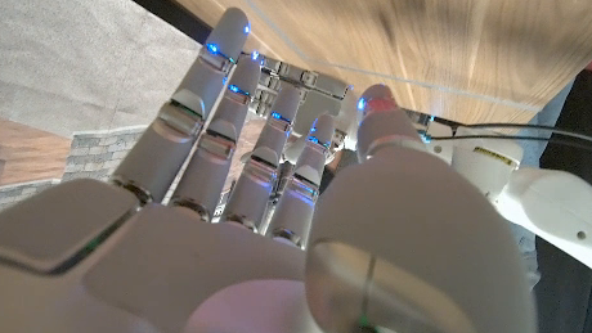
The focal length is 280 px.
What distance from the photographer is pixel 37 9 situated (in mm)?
414

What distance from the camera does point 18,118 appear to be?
43.8 centimetres

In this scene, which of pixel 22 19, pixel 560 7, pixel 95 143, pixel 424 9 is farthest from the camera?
pixel 95 143

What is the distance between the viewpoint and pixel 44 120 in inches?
18.35

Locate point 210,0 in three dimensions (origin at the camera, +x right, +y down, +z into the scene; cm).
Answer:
(-16.6, -29.8, 53.3)

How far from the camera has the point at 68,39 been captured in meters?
0.457

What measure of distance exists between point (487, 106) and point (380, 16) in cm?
30.8

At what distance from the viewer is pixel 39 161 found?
479 millimetres

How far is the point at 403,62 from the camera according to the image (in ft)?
1.612

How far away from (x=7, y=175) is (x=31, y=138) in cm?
6.5

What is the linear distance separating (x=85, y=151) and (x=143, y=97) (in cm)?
14.7

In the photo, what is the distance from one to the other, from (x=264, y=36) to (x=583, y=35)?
510 mm

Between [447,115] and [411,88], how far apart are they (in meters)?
0.150

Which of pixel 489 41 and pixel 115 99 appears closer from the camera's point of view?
pixel 489 41

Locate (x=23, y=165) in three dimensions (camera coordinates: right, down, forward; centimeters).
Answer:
(-45.7, -0.3, 46.3)

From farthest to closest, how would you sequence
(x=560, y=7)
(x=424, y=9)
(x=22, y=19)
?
(x=22, y=19) → (x=424, y=9) → (x=560, y=7)

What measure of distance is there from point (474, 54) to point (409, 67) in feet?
0.413

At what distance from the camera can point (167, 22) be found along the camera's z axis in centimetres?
58.7

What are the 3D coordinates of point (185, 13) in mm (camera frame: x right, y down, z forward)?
(-248, -319, 619)

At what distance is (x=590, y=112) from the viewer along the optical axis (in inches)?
54.89

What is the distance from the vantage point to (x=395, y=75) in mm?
563

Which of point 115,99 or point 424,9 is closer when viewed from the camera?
point 424,9

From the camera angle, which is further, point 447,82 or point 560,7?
point 447,82
